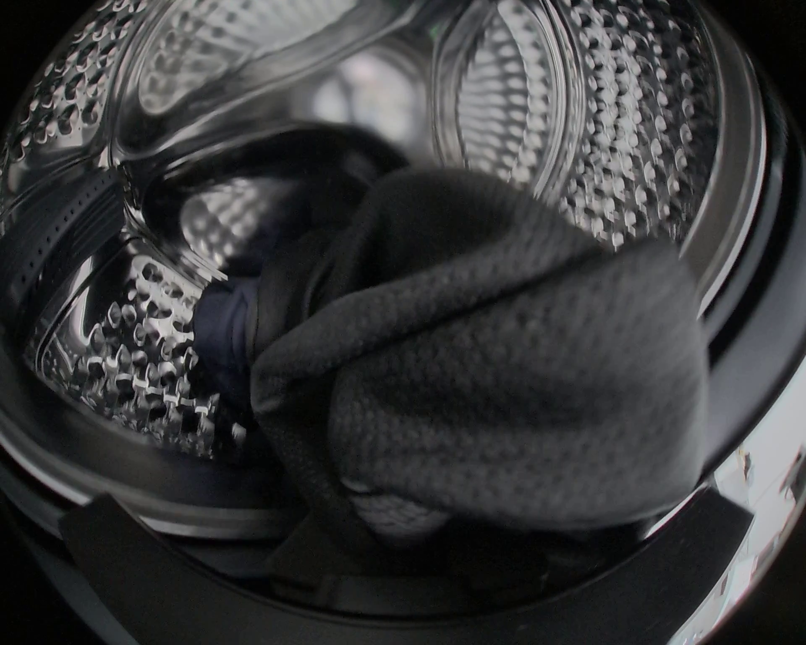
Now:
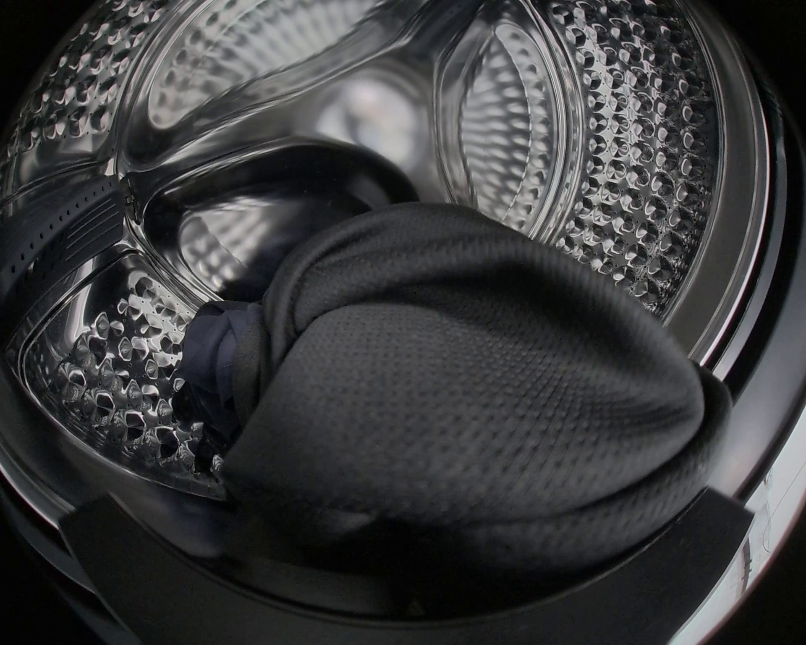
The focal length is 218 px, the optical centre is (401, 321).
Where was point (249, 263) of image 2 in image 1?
[248, 239]
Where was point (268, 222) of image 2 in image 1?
[266, 200]
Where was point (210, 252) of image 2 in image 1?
[211, 230]
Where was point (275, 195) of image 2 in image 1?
[271, 175]
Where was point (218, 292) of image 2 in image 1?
[221, 269]
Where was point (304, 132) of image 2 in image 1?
[301, 115]
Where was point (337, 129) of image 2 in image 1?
[334, 111]
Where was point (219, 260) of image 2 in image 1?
[220, 238]
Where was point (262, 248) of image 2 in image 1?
[261, 225]
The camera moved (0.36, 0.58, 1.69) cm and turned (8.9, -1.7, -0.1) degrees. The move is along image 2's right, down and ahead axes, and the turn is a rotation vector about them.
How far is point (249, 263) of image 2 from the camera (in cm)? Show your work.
In image 1: (248, 239)
Lens distortion: too large to triangulate
Depth ≈ 18.4 cm
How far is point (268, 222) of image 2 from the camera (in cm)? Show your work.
In image 1: (266, 200)
Lens distortion: too large to triangulate
Depth ≈ 16.4 cm
